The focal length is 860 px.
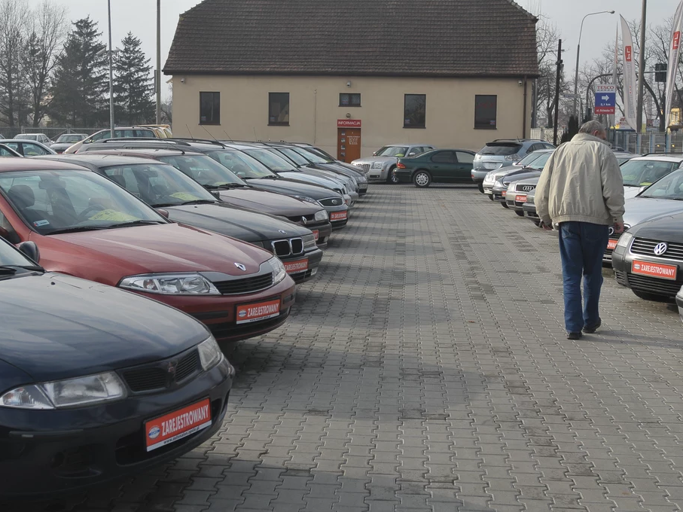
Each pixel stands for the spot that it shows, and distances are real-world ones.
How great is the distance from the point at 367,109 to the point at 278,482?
40.9m

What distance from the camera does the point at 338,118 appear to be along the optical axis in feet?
146

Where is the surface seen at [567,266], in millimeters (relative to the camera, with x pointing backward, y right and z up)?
(-7920, 2084, -101)

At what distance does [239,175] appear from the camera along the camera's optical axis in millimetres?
13864

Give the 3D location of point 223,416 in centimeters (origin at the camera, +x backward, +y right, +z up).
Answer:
(-434, -60, -81)

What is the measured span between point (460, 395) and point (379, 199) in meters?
22.0

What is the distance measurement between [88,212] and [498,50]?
39990 millimetres

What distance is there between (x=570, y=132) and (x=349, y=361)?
42.1 metres

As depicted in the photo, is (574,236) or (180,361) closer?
(180,361)

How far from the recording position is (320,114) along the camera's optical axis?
44.6m

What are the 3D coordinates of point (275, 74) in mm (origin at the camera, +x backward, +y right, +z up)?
(-44322, -3430, 9372)

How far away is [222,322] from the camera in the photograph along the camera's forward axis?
245 inches

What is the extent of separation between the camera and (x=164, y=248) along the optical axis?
6444 mm

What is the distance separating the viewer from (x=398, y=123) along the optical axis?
4418 cm

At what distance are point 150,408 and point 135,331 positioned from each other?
0.43 m

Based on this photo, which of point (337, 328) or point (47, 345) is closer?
point (47, 345)

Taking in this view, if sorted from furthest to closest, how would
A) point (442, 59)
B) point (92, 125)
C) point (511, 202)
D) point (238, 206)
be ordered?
1. point (92, 125)
2. point (442, 59)
3. point (511, 202)
4. point (238, 206)

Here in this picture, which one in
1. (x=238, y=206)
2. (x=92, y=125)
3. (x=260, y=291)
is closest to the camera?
(x=260, y=291)

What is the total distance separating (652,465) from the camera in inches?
185

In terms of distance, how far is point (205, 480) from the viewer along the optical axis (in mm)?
4390

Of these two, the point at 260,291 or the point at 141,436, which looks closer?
the point at 141,436

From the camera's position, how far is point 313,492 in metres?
4.25

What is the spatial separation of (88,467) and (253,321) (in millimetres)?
2966
